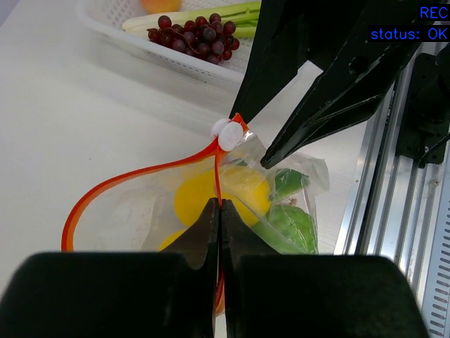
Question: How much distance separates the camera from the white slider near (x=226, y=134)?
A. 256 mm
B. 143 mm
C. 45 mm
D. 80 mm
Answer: B.

